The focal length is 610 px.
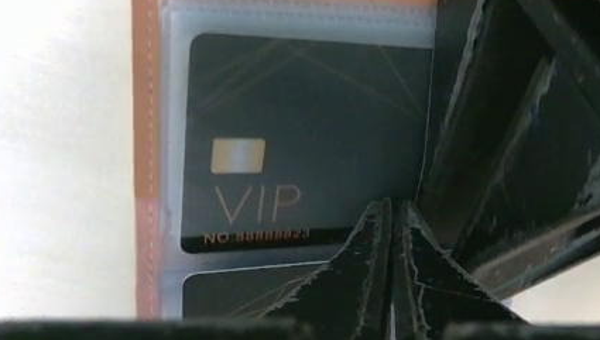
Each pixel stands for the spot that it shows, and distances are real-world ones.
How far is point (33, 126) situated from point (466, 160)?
0.090 metres

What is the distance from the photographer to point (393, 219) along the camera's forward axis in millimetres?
126

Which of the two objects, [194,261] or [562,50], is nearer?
[562,50]

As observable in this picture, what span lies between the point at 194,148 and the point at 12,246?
44mm

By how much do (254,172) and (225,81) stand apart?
0.073ft

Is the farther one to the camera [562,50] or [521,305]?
[521,305]

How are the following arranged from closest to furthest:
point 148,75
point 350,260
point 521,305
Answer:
point 350,260 → point 148,75 → point 521,305

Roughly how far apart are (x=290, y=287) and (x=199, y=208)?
31 millimetres

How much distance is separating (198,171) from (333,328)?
0.071 m

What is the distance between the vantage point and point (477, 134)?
12.5cm

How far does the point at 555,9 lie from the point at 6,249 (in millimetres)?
122

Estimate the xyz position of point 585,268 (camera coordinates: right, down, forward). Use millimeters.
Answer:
(92, 32, 187)

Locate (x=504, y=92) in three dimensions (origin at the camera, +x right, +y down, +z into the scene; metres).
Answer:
(0.041, -0.015, 0.116)

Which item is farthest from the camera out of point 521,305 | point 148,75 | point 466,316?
point 521,305

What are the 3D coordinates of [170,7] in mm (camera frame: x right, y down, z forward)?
(-25, -32, 125)

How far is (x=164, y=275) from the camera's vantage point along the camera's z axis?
0.494 ft

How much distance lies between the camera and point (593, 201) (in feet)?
0.269

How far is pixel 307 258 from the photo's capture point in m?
0.155

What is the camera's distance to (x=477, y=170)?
0.432ft

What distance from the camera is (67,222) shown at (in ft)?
0.468

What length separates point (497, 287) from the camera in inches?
5.06

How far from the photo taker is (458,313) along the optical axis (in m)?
0.080

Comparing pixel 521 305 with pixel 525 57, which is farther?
pixel 521 305
